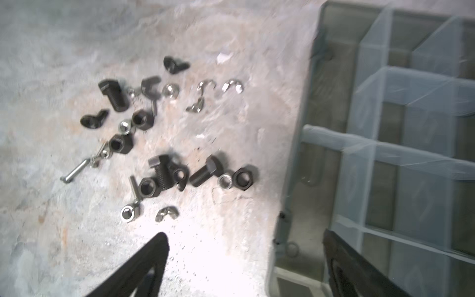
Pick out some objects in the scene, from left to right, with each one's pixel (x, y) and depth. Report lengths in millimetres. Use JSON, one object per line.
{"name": "silver screw", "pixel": [69, 178], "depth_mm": 228}
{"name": "black hex bolt", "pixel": [90, 121], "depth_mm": 240}
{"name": "black hex bolt", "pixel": [111, 88], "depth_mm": 236}
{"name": "black hex nut", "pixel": [119, 143], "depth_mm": 233}
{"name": "silver screw", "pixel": [137, 198], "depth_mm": 217}
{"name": "black hex nut", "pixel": [143, 120], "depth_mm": 237}
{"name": "black hex nut", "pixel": [148, 187], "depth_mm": 217}
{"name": "black hex bolt", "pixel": [160, 163], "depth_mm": 209}
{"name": "black hex bolt", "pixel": [213, 166], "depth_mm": 210}
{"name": "black hex nut", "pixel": [242, 179], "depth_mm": 212}

